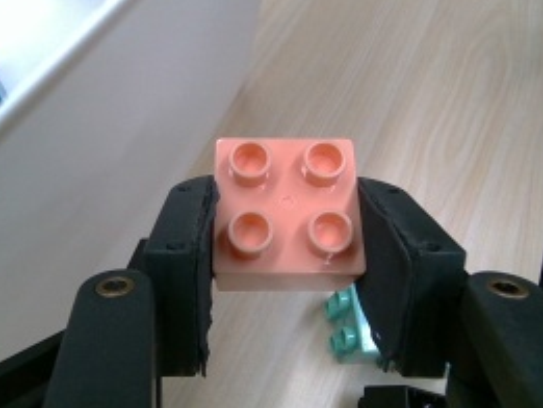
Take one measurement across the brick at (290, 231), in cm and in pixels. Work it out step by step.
Physical size ≈ 3.1 cm
Opposite edges: (290, 138), (290, 290)
Size in pixels = 290 − 138 = 152 px
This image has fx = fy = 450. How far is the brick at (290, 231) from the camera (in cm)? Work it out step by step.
Distance = focal length × physical size ÷ size in pixels = 450 × 3.1 ÷ 152 = 9.2 cm
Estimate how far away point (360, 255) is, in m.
0.086
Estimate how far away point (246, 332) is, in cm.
20.9
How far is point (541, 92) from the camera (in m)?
0.304
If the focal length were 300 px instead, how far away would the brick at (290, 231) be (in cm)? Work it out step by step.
Distance = focal length × physical size ÷ size in pixels = 300 × 3.1 ÷ 152 = 6.1 cm
